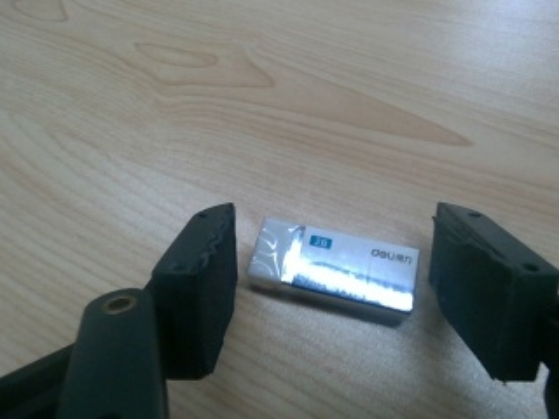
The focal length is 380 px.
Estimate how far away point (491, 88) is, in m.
0.13
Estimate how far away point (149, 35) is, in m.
0.15
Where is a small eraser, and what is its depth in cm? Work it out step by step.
Pixel: (341, 266)
Edges: (254, 249), (415, 283)
Size in the image = √((415 - 254)² + (283 - 249)²) = 165 px
Real size ≈ 4.3 cm
Depth = focal length × real size / size in the image = 380 × 4.3 / 165 = 9.9 cm
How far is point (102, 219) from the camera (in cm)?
12.1
